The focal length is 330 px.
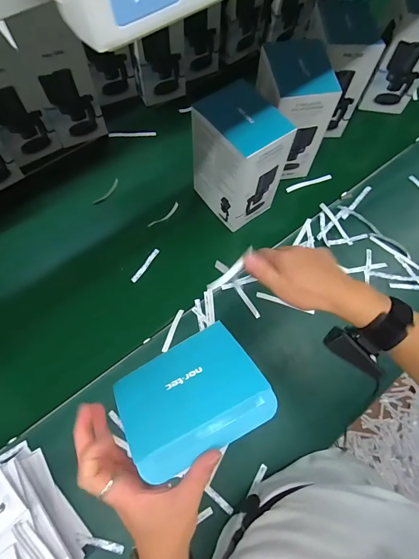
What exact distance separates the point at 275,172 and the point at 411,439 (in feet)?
3.833

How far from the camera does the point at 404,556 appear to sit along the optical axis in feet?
0.893

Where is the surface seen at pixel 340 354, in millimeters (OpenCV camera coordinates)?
(158, 90, 400)

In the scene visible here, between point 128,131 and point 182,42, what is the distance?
0.781 ft

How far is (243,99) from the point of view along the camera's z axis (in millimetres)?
581

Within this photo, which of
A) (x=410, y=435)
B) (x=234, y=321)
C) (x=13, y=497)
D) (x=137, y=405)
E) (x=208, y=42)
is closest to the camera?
(x=137, y=405)

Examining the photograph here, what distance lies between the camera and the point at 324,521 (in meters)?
0.342

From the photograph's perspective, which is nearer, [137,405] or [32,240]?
[137,405]

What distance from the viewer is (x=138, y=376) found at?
37.4 cm

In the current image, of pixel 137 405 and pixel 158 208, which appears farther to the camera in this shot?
pixel 158 208

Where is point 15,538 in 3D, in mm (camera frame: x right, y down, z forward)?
(-272, 363, 466)

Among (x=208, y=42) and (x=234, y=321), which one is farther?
(x=208, y=42)

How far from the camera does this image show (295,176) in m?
0.784

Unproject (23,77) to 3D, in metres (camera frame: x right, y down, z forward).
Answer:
(-0.358, -0.389, 0.639)

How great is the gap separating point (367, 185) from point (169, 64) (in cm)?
55.3

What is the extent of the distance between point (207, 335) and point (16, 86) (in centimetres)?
63.0

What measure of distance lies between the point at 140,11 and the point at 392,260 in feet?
2.356

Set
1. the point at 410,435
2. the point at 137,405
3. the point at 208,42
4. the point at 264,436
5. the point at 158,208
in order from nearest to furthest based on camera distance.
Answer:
the point at 137,405
the point at 264,436
the point at 158,208
the point at 208,42
the point at 410,435

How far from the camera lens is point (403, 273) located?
708 mm

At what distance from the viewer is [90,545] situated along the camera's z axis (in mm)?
514

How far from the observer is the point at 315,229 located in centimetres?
73.9

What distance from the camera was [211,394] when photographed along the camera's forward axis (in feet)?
1.116

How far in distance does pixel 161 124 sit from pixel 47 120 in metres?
0.271
